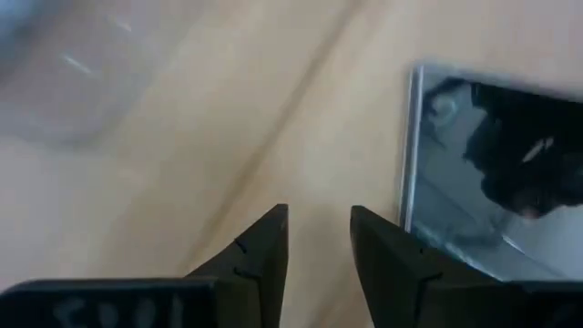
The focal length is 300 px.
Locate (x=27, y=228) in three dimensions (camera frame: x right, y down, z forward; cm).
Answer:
(-10.1, 2.3, 11.1)

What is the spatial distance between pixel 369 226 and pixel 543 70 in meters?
0.14

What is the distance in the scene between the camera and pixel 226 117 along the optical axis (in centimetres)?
12.4

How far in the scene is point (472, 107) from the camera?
0.464 ft

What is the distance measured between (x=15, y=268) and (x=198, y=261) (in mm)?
66

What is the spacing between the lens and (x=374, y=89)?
13.4cm

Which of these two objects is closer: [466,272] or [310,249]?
[466,272]

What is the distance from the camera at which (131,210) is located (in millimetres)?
116

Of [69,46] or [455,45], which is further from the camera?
[455,45]

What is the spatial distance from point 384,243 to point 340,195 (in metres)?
0.06

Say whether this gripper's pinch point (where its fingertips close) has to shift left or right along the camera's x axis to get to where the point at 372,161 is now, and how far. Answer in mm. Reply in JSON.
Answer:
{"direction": "right", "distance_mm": 25}

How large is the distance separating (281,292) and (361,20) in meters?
0.12

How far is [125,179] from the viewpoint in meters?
0.12

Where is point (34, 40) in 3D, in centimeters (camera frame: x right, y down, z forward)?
(-10.1, -4.9, 11.3)

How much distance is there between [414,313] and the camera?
62 mm

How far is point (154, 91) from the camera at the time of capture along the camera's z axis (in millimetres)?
120

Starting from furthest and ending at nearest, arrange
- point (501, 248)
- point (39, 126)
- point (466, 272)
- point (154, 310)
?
1. point (501, 248)
2. point (39, 126)
3. point (466, 272)
4. point (154, 310)

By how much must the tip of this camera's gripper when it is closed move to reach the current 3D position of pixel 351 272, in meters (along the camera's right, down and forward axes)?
(0.015, 0.027, 0.020)

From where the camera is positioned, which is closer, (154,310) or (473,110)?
(154,310)

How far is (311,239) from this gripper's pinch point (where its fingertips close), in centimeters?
2.1

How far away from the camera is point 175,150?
0.394ft

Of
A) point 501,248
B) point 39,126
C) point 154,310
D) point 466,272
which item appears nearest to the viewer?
point 154,310

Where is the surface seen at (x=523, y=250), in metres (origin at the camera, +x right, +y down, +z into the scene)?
(0.112, 0.040, 0.142)

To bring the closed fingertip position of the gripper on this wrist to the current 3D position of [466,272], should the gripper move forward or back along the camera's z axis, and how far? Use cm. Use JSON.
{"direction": "back", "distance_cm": 4.8}

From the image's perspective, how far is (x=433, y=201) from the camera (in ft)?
0.45

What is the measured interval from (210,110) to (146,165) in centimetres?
3.4

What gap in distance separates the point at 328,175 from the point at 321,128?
2.1 centimetres
